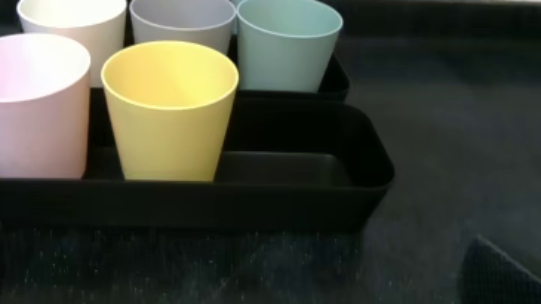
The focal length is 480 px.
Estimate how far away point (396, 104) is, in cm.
41.9
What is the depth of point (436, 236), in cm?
29.4
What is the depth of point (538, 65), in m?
0.495
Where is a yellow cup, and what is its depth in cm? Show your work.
Pixel: (169, 80)
Endpoints: (170, 42), (170, 180)
Size in pixels = 180 - 42 = 138 px
Real size: about 8.2 cm
Distance from the camera = focal length * real size / size in pixels = 480 * 8.2 / 138 = 28.5 cm
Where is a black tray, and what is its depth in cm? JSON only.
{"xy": [304, 166], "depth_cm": 34.0}
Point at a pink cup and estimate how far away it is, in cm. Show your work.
Pixel: (18, 76)
Endpoints: (18, 34), (18, 177)
Size in pixels = 177 - 34 = 143 px
Real size: about 8.8 cm
Distance from the camera = focal length * real size / size in pixels = 480 * 8.8 / 143 = 29.5 cm
